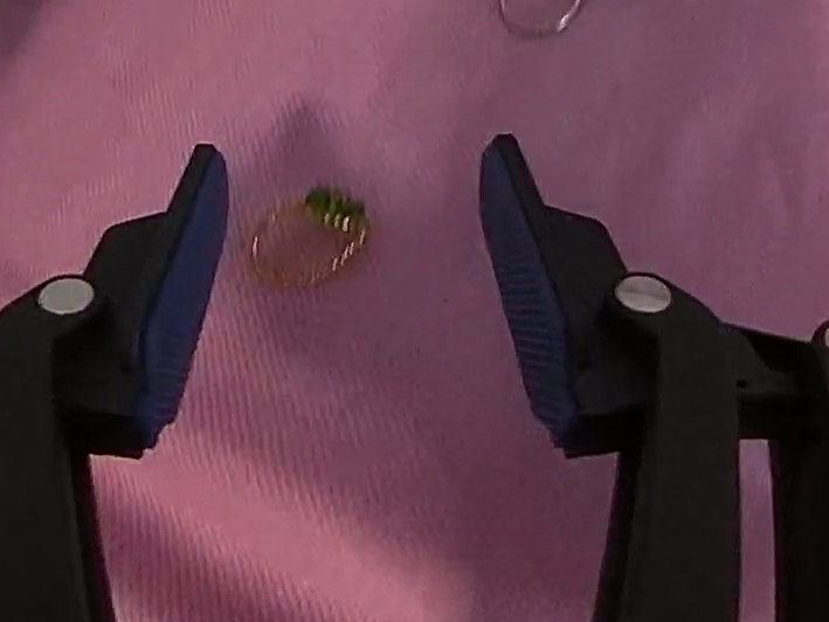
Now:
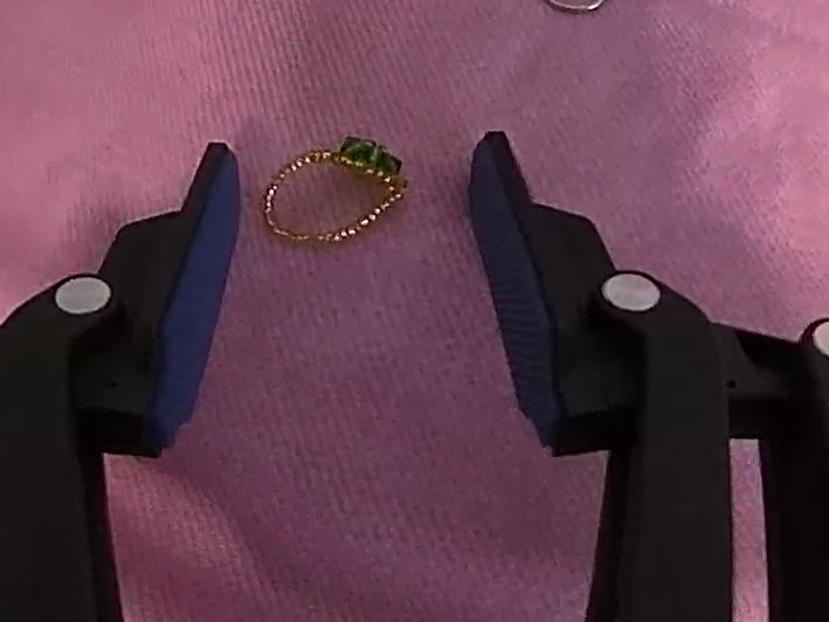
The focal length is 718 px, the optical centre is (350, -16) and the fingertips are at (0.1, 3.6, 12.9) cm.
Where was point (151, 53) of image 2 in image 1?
[163, 121]
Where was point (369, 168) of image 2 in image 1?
[334, 218]
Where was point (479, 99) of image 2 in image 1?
[447, 138]
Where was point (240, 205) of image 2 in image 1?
[228, 225]
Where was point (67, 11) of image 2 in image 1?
[92, 92]
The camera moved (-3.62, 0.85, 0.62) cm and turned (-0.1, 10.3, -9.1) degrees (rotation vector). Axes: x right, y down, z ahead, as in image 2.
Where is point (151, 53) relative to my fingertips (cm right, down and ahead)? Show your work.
Same point in image 1: (163, 121)
Lens distortion: small
Without the rotation = (163, 121) rotated by (0.1, -10.3, 9.1) degrees = (-4, 85)
Shift in x = -4 - 151 = -155 px
Pixels from centre = -4 - 350 = -354 px
Depth = (focal length · move right - pixels from centre · move ahead) / shift = (718 · (-3.62) - (-354) · 0.62) / (-155) = (-2599.16 - (-219.48)) / (-155) = -2379.68 / (-155) = 15.4 cm
Right of the camera = (x - centre x) · depth / focal length = (151 - 350) · 15.4 / 718 = -4.3 cm
Down from the camera = (y - centre y) · depth / focal length = (53 - (-16)) · 15.4 / 718 = 1.5 cm
From the fingertips = (right, down, depth) - fingertips = (-4.3, 1.5, 15.4) - (0.1, 3.6, 12.9) = (-4.4, -2.1, 2.5) cm
Between the fingers? no
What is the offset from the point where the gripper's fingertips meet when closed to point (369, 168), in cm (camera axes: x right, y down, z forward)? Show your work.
Same point in image 1: (334, 218)
Lens distortion: small
Without the rotation = (334, 218) rotated by (0.1, -10.3, 9.1) degrees = (165, 206)
Shift in x = 165 - 369 = -204 px
Pixels from centre = 165 - 350 = -185 px
Depth = (focal length · move right - pixels from centre · move ahead) / shift = (718 · (-3.62) - (-185) · 0.62) / (-204) = (-2599.16 - (-114.7)) / (-204) = -2484.46 / (-204) = 12.2 cm
Right of the camera = (x - centre x) · depth / focal length = (369 - 350) · 12.2 / 718 = 0.3 cm
Down from the camera = (y - centre y) · depth / focal length = (168 - (-16)) · 12.2 / 718 = 3.1 cm
From the fingertips = (right, down, depth) - fingertips = (0.3, 3.1, 12.2) - (0.1, 3.6, 12.9) = (0.2, -0.5, -0.7) cm
Between the fingers? yes
